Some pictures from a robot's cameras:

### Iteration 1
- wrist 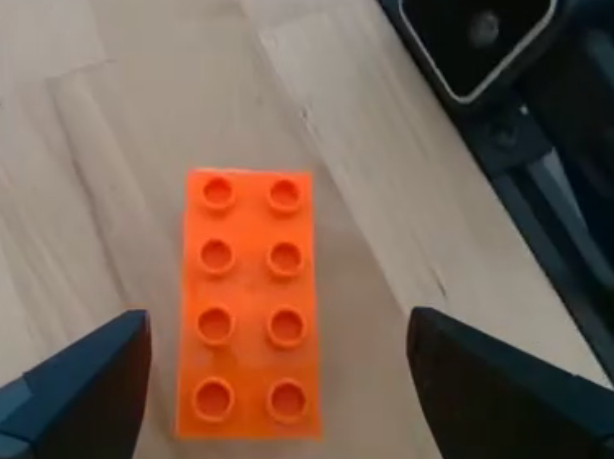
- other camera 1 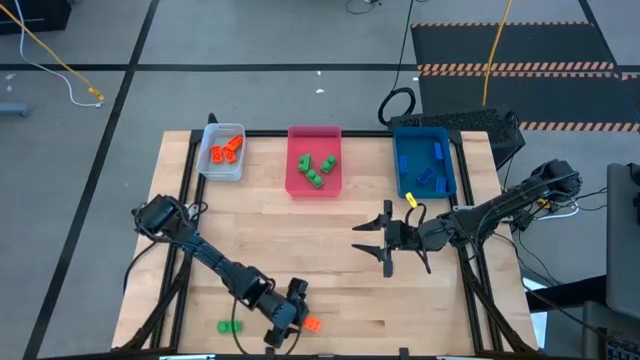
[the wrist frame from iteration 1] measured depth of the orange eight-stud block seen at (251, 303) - 12.1cm

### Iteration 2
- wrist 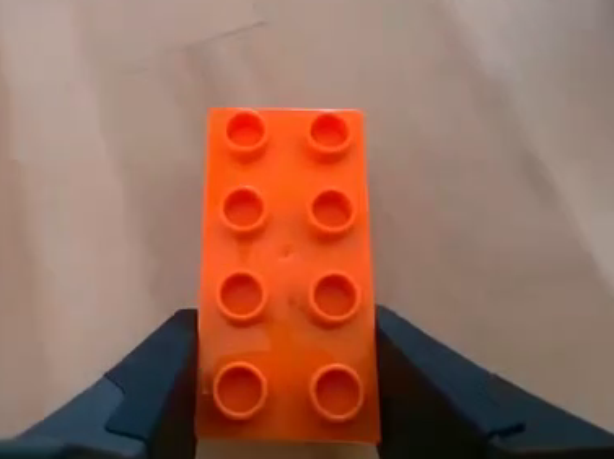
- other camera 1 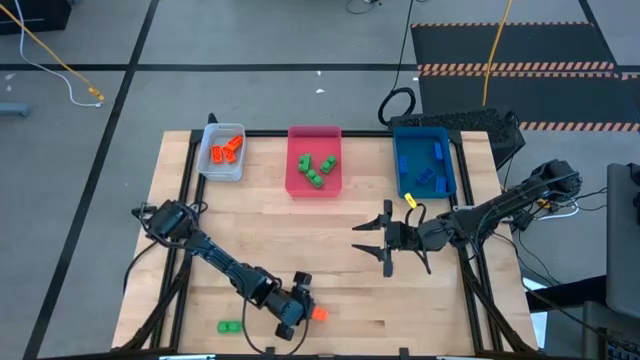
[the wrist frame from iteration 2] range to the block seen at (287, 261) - 9.8cm
